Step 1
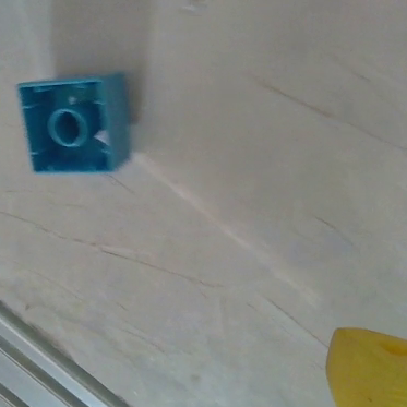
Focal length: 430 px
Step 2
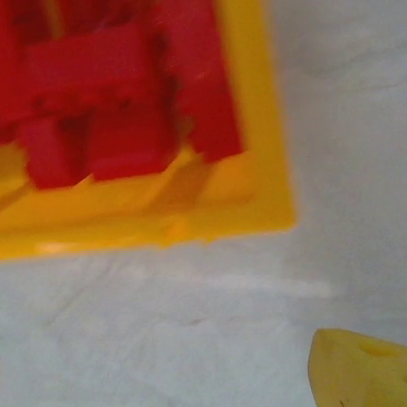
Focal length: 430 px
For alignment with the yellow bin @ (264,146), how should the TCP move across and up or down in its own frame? Pointing the fingers straight at the yellow bin @ (264,146) calls for a shift of 3.0 cm to the right and 3.4 cm up.
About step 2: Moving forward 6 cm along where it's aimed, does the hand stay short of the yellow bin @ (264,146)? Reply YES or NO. NO.
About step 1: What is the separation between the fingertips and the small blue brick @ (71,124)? The gap from the gripper tips to the small blue brick @ (71,124) is around 8.5 cm.
